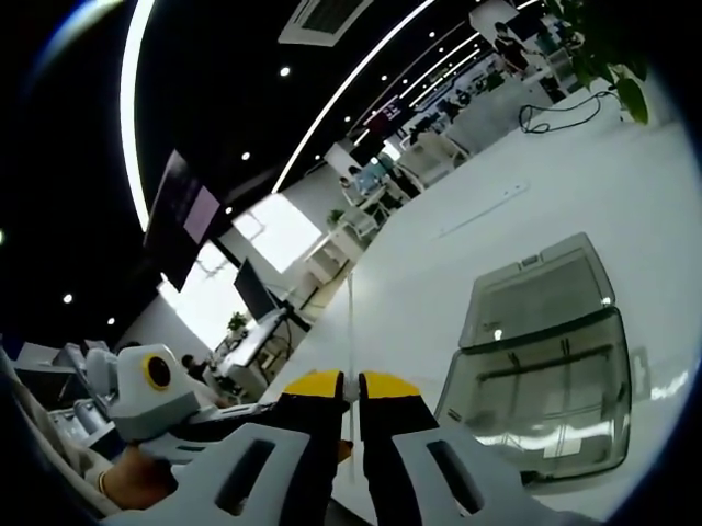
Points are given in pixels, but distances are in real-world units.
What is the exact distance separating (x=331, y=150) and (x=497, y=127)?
5.476 metres

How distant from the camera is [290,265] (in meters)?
5.160

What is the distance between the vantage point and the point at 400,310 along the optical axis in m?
0.431

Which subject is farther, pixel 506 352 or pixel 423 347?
pixel 423 347

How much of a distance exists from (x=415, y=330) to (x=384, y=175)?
12.923ft

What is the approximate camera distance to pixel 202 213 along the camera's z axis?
707 millimetres

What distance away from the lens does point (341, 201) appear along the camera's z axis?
19.395 feet

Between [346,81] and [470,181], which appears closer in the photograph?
[470,181]

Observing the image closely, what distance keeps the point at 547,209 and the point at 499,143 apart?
2.208 feet

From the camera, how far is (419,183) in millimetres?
2131

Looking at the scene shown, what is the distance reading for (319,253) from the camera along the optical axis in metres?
4.843

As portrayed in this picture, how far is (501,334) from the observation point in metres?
0.182

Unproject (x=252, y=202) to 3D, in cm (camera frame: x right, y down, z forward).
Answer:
(-243.2, -162.3, 519.2)

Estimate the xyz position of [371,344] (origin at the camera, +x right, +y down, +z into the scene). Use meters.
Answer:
(0.037, 0.144, 0.418)

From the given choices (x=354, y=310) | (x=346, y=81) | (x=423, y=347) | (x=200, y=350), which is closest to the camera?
(x=423, y=347)

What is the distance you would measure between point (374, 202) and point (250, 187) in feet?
9.809

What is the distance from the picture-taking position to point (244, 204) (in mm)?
5057
